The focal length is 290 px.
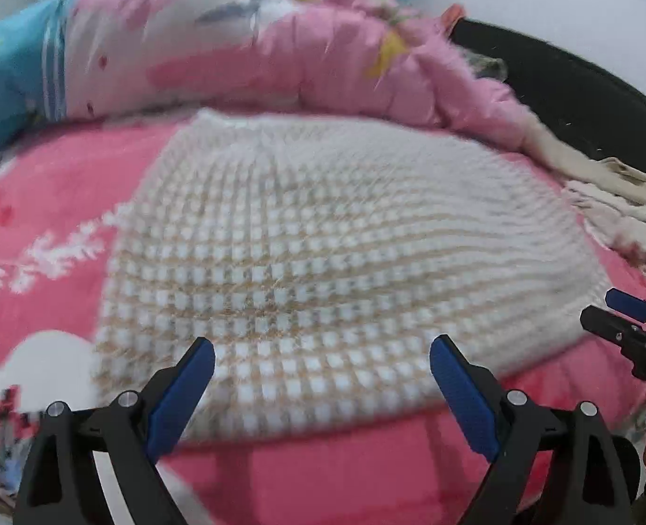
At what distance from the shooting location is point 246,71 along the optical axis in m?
0.366

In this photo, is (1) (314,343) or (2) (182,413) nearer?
(2) (182,413)

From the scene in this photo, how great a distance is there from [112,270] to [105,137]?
0.298 m

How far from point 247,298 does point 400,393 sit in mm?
81

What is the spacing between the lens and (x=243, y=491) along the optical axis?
3.47 inches

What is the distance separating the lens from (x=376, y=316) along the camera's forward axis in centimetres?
13.4

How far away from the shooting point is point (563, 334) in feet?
0.446

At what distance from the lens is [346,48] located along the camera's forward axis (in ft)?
1.225

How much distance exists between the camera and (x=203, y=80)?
0.366 meters

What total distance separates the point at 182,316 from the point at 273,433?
0.064 m

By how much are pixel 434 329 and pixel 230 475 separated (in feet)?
0.379

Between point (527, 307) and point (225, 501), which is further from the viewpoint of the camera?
point (527, 307)

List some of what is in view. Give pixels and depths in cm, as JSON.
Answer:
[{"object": "pink bedspread", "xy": [345, 490], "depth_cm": 9.6}]

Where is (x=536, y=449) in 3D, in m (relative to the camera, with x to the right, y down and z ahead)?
(0.051, 0.045, 0.044)

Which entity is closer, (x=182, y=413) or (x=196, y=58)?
(x=182, y=413)

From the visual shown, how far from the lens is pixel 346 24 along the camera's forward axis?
352 mm

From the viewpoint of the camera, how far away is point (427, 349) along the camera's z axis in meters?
0.124

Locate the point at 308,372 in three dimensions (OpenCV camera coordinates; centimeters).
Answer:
(-0.6, 4.5, 11.2)
